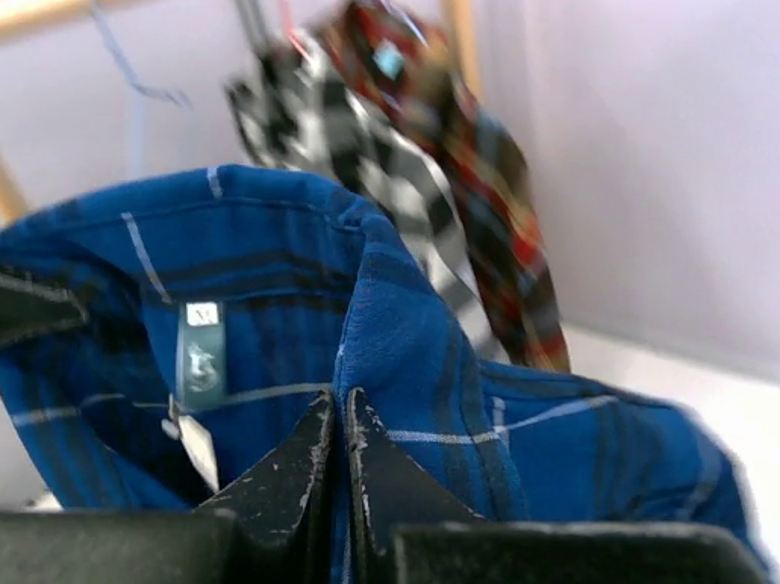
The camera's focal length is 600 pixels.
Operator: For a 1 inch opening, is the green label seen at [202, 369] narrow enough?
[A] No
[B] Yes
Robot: B
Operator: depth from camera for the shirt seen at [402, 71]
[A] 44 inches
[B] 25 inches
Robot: B
